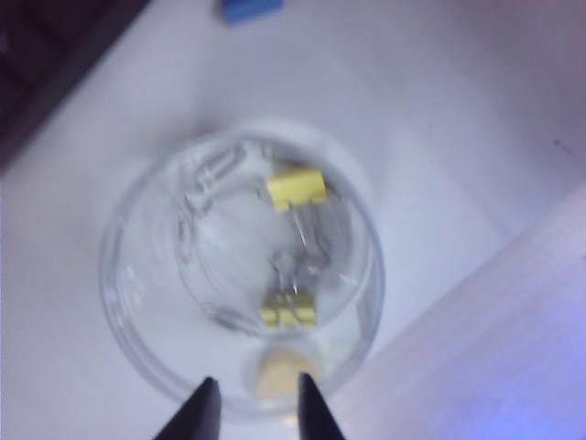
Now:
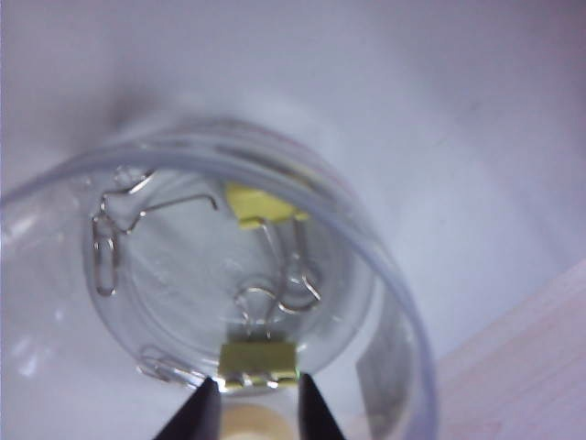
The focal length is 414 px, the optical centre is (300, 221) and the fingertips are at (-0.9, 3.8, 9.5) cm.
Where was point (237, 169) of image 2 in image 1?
[275, 169]
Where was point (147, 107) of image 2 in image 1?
[218, 130]
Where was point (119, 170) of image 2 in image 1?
[198, 171]
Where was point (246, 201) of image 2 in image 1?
[280, 189]
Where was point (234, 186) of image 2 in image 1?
[273, 180]
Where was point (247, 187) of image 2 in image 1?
[281, 180]
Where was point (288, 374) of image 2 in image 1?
[310, 315]
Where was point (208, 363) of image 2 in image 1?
[253, 311]
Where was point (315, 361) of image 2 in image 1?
[328, 310]
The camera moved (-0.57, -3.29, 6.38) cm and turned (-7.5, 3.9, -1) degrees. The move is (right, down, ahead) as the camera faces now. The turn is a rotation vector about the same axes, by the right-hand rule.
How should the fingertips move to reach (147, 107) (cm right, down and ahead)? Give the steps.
In image 1: (218, 130)
Lens distortion: small
Corrected for the turn = (218, 130) rotated by (7.5, -3.9, 1) degrees = (187, 67)
Parallax in x = 187 - 147 = 40 px
Pixels from centre = 187 - 300 = -113 px
Depth = (focal length * move right - pixels from centre * move ahead) / parallax = (414 * (-0.57) - (-113) * 6.38) / 40 = (-235.98 - (-720.94)) / 40 = 484.96 / 40 = 12.1 cm
Right of the camera = (x - centre x) * depth / focal length = (147 - 300) * 12.1 / 414 = -4.5 cm
Down from the camera = (y - centre y) * depth / focal length = (107 - 221) * 12.1 / 414 = -3.3 cm
Offset = (right, down, depth) - fingertips = (-4.5, -3.3, 12.1) - (-0.9, 3.8, 9.5) = (-3.6, -7.1, 2.6) cm
If I closed now, would that point be between the fingertips? no
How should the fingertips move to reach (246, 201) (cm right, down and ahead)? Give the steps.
In image 1: (280, 189)
Lens distortion: small
Corrected for the turn = (280, 189) rotated by (7.5, -3.9, 1) degrees = (252, 133)
Parallax in y = 133 - 201 = -68 px
Pixels from centre = 133 - 221 = -88 px
Depth = (focal length * move down - pixels from centre * move ahead) / parallax = (414 * (-3.29) - (-88) * 6.38) / (-68) = (-1362.06 - (-561.44)) / (-68) = -800.62 / (-68) = 11.8 cm
Right of the camera = (x - centre x) * depth / focal length = (246 - 300) * 11.8 / 414 = -1.5 cm
Down from the camera = (y - centre y) * depth / focal length = (201 - 221) * 11.8 / 414 = -0.6 cm
Offset = (right, down, depth) - fingertips = (-1.5, -0.6, 11.8) - (-0.9, 3.8, 9.5) = (-0.6, -4.4, 2.3) cm
If I closed now, would that point be between the fingertips? no
